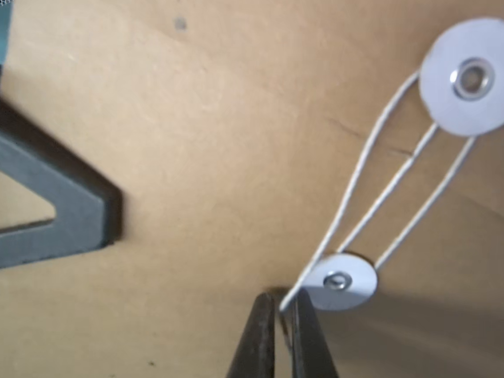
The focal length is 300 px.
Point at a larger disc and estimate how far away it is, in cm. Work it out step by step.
Pixel: (478, 77)
Opposite edges: (453, 26), (503, 125)
Span in pixels = sqrt((503 - 453)**2 + (125 - 26)**2) = 111 px
True span ~ 2.3 cm
Depth = focal length * true span / span in pixels = 300 * 2.3 / 111 = 6.2 cm
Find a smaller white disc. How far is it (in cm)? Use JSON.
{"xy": [343, 281], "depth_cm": 8.6}
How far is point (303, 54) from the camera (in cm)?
7.0
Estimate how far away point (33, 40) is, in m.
0.081
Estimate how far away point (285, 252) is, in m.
0.086
